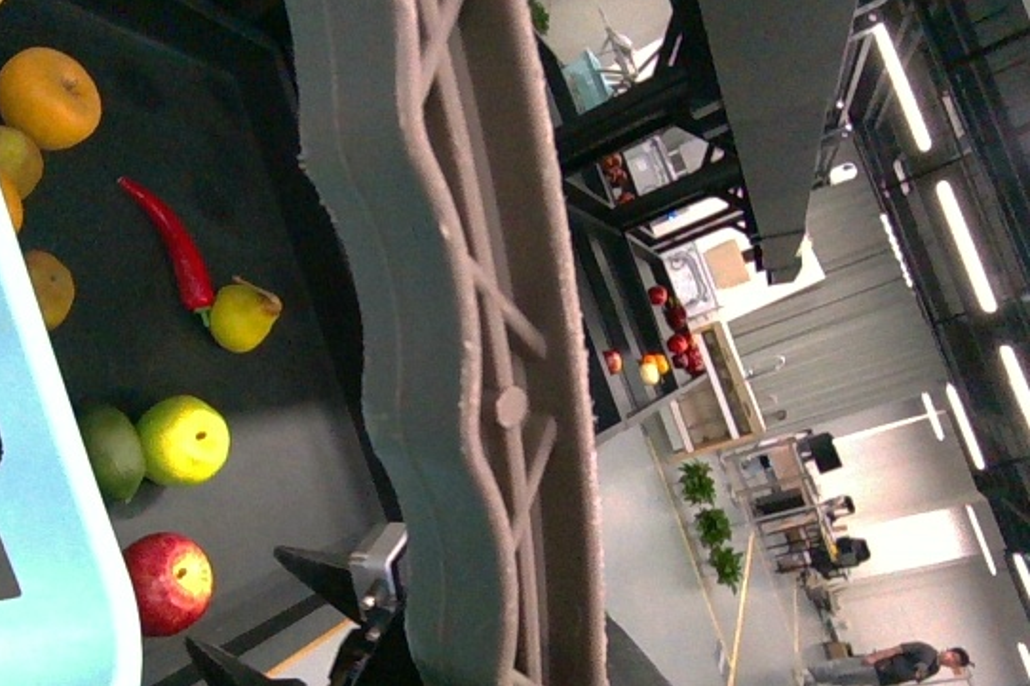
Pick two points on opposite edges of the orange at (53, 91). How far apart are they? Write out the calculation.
Actual span ≈ 7.7 cm
Edges: (25, 132), (75, 60)
Span in pixels = √((75 - 25)² + (132 - 60)²) = 88 px
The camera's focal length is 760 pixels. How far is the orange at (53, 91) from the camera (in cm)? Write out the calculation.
Depth = focal length × actual span / span in pixels = 760 × 7.7 / 88 = 66.5 cm
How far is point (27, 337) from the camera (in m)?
0.210
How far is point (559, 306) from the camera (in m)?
0.068
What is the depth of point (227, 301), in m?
0.783
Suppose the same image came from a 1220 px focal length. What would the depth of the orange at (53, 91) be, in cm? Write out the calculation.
Depth = focal length × actual span / span in pixels = 1220 × 7.7 / 88 = 106.8 cm
